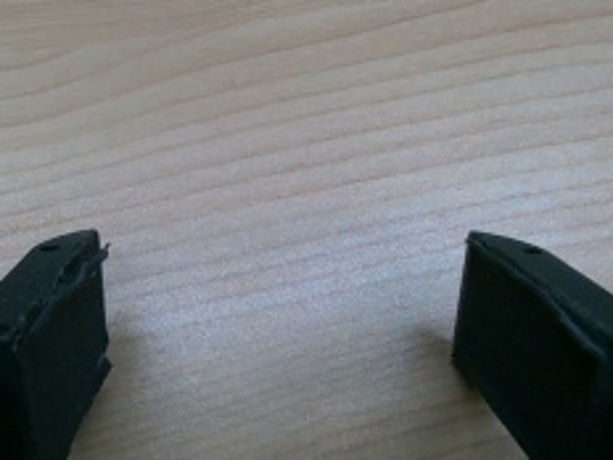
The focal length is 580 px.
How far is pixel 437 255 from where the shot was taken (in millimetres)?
123

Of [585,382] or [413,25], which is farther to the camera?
[413,25]

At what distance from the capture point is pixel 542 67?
0.507 ft

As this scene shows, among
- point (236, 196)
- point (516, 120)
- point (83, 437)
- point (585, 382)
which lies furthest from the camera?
point (516, 120)

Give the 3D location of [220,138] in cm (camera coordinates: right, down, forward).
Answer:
(-2.0, -2.1, 13.2)

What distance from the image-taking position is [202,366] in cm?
10.5

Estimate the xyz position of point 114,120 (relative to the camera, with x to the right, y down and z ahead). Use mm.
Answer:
(-45, -26, 131)

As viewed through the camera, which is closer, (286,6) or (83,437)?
(83,437)

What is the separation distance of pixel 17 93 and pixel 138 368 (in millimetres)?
76

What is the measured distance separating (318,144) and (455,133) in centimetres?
3.3

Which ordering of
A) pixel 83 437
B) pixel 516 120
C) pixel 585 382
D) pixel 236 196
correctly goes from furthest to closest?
pixel 516 120 → pixel 236 196 → pixel 83 437 → pixel 585 382

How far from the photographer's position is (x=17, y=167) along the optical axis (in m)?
0.121

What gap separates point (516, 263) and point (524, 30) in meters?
0.103

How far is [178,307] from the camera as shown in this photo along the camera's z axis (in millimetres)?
110

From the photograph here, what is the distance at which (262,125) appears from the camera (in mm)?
135

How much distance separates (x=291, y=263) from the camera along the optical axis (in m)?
0.118

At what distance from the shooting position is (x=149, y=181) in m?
0.124

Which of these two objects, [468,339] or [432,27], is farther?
[432,27]

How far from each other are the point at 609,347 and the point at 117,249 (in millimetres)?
87

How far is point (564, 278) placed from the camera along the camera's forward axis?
0.076 meters

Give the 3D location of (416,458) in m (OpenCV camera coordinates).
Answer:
(0.019, 0.040, 0.102)

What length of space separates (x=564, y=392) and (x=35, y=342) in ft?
0.200

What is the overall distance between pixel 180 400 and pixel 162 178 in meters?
0.049
